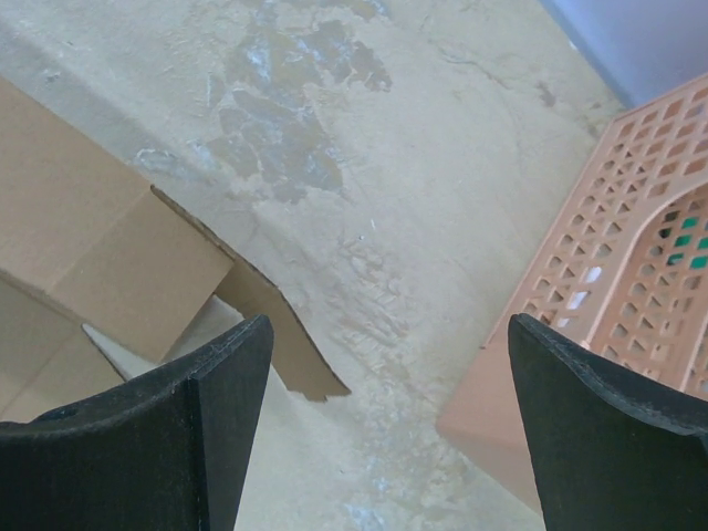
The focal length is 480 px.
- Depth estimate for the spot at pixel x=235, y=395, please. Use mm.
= 117
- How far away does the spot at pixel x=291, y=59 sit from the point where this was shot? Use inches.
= 12.1
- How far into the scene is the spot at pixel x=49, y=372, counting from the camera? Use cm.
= 23.4
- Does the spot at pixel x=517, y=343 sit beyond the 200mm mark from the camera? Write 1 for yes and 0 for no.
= 0
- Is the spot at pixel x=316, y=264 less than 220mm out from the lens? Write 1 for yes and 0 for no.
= 0
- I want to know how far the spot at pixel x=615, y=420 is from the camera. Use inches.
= 2.9
